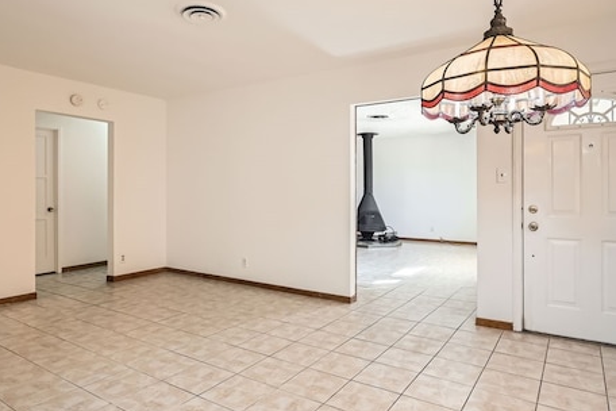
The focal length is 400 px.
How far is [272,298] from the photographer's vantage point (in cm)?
450

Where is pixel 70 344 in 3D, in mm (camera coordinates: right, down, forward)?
(-1863, 1080, 3179)

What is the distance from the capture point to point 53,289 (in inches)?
191

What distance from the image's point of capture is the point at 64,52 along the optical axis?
145 inches

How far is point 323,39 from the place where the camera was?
338 cm

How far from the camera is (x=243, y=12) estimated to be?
2.83m

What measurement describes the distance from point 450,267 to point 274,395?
14.7 feet

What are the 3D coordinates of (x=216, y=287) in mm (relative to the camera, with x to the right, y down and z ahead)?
(-1134, 1005, 4987)

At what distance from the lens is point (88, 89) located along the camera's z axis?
4803 millimetres

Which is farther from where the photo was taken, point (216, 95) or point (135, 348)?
point (216, 95)

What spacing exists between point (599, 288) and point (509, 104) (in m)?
2.18

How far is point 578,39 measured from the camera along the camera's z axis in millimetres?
3063

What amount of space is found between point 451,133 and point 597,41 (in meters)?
5.47

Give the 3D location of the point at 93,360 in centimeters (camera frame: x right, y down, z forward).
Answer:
(-152, 109, 288)

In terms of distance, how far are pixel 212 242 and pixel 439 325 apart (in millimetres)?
3078

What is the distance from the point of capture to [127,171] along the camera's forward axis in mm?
5334

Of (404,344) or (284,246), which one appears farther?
(284,246)

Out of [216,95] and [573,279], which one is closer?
[573,279]

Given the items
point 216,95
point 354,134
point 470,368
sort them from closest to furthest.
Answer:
point 470,368 < point 354,134 < point 216,95

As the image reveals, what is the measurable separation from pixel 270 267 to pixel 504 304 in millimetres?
2557

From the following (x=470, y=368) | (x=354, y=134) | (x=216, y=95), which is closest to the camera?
(x=470, y=368)

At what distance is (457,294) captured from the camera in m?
4.61

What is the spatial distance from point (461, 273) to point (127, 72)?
503cm
